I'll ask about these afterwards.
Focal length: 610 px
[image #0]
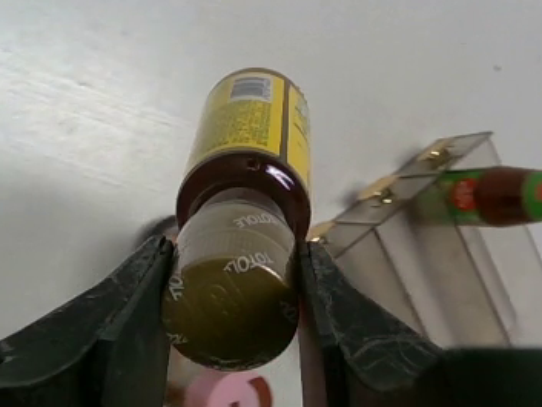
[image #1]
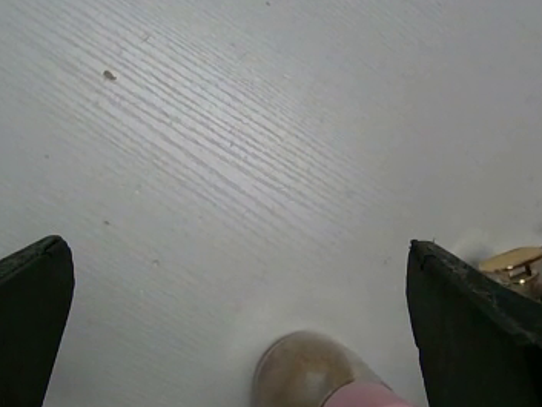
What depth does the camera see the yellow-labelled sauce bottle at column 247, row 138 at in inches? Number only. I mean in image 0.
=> 6.6
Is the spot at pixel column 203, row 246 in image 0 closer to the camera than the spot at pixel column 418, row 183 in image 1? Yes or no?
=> yes
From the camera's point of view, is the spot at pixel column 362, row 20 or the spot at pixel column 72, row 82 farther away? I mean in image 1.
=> spot at pixel column 362, row 20
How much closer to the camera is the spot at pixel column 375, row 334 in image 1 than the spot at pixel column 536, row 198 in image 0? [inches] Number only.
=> 3.5
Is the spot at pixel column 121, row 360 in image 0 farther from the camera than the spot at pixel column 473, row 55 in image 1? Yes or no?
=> no
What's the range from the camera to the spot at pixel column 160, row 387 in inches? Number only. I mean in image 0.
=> 4.9
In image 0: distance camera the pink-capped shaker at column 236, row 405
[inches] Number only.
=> 14.8
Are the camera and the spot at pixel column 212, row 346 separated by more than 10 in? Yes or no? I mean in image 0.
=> no
